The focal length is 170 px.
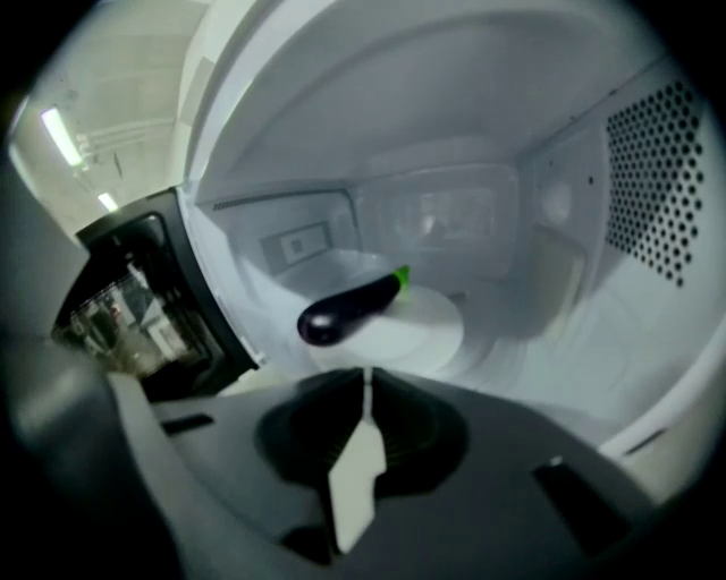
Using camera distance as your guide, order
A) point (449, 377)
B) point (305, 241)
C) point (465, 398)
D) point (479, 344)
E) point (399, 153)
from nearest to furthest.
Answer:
point (465, 398)
point (449, 377)
point (479, 344)
point (399, 153)
point (305, 241)

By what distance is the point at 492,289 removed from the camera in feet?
0.672

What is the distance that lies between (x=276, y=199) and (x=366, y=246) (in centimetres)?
19.0

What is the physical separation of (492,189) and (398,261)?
19.2 centimetres

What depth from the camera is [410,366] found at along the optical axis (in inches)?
5.29

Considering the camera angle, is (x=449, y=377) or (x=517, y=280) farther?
(x=517, y=280)

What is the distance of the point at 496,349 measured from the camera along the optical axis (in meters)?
0.129

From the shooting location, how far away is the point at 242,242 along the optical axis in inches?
6.60

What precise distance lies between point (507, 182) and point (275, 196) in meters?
0.301

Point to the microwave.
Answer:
[635,182]

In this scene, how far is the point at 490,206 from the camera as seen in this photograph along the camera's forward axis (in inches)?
7.68

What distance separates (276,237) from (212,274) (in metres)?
0.096

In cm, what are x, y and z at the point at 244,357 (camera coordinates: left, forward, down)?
(15.5, 18.4, 9.2)

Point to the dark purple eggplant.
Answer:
(353, 307)

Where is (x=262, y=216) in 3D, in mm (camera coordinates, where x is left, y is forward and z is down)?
(126, 183, -85)

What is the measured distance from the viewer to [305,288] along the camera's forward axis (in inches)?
9.99

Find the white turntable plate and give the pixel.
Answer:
[437,330]

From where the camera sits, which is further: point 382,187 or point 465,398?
point 382,187

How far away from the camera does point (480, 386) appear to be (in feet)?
0.346

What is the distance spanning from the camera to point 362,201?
29.3cm
